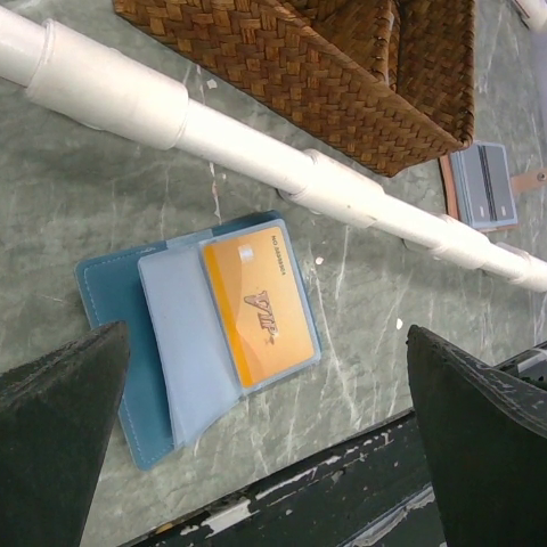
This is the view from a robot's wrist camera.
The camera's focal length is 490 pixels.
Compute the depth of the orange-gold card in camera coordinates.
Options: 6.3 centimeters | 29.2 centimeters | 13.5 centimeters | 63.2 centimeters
29.2 centimeters
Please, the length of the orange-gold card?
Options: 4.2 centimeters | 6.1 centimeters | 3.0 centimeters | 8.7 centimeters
8.7 centimeters
